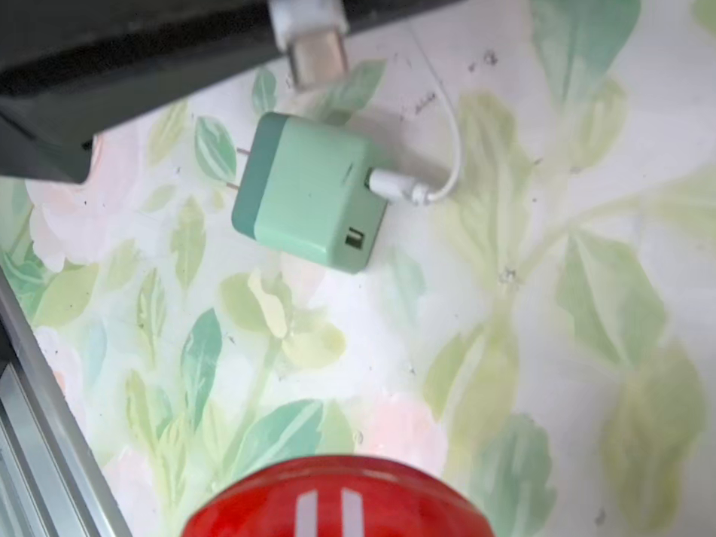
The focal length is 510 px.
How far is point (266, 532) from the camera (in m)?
0.073
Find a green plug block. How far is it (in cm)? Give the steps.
Location: (308, 209)
Endpoints: (245, 170), (384, 212)
Size in the image = √((384 - 245)² + (212 - 170)²) = 145 px
Real size ≈ 5.1 cm
Depth = focal length · real size / size in the image = 510 · 5.1 / 145 = 17.9 cm
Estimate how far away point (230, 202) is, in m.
0.216
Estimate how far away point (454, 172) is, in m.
0.162
